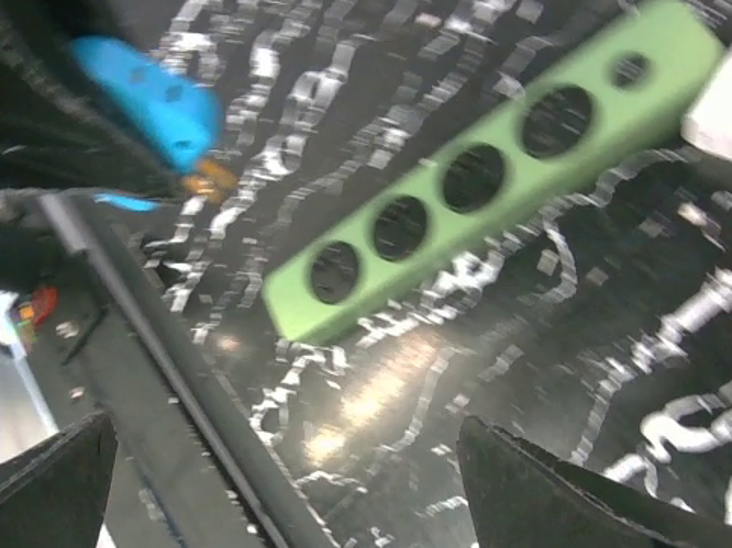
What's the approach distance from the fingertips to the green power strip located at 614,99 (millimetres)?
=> Close to 176 millimetres.
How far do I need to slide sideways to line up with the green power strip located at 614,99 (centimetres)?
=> About 14.8 centimetres right.
